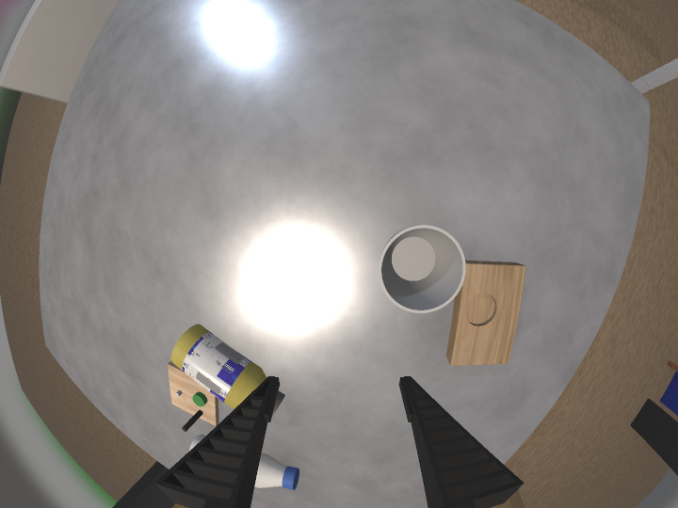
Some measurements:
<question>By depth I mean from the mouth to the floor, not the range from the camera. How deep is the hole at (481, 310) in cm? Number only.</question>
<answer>0.5</answer>
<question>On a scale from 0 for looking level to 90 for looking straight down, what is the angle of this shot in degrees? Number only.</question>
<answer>79</answer>
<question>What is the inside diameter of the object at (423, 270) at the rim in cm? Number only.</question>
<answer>5.3</answer>
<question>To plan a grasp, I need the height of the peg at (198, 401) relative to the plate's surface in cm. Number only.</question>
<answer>0.8</answer>
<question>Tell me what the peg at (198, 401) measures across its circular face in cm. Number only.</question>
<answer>1.7</answer>
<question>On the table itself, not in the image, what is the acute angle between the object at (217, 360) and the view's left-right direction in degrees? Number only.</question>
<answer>30</answer>
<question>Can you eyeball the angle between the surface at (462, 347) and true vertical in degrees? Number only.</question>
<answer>90</answer>
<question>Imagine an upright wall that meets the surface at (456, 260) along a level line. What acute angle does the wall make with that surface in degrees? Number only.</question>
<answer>4</answer>
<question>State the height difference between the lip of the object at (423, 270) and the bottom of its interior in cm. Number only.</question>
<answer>5.2</answer>
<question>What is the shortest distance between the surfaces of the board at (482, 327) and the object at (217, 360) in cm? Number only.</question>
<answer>15.3</answer>
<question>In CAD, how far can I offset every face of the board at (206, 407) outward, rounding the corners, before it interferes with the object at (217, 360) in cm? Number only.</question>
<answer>2.4</answer>
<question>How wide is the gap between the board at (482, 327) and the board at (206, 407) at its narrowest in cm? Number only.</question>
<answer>24.6</answer>
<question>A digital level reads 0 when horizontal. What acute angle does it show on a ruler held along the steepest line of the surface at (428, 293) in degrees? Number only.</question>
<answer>81</answer>
